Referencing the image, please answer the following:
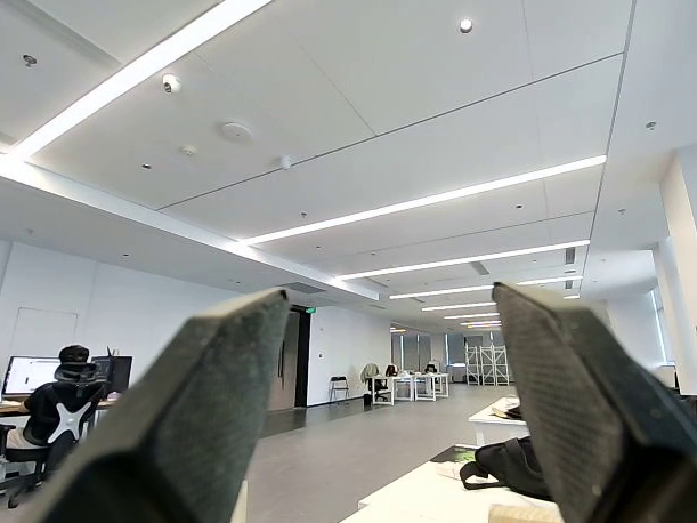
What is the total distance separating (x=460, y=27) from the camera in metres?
1.547

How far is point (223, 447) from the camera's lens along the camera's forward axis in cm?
6.4

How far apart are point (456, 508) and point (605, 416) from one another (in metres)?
0.750

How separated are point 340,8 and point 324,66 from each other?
0.288m

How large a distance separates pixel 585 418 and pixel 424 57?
6.334ft

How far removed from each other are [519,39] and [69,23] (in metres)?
1.984

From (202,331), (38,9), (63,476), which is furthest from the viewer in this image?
(38,9)

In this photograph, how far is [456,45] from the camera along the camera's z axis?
5.311 ft

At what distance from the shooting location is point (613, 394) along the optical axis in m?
0.056

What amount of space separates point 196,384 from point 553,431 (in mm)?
72

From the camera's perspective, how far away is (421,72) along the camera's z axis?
5.755 ft

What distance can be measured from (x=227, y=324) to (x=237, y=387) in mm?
13

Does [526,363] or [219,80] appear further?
[219,80]

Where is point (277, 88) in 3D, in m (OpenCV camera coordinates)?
(-0.364, -0.900, 1.898)

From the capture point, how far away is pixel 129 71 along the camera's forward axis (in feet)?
5.981

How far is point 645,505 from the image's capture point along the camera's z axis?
2.03 inches

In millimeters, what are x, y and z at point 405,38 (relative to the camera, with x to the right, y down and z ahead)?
(260, -1003, 1607)

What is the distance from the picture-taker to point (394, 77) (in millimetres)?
1785

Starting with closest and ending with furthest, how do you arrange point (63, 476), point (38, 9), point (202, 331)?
point (63, 476) → point (202, 331) → point (38, 9)

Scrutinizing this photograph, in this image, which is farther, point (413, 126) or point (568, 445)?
point (413, 126)

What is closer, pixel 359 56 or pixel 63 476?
pixel 63 476

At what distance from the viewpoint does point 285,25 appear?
1589 mm

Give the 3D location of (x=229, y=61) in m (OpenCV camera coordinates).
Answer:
(-0.564, -0.956, 1.768)
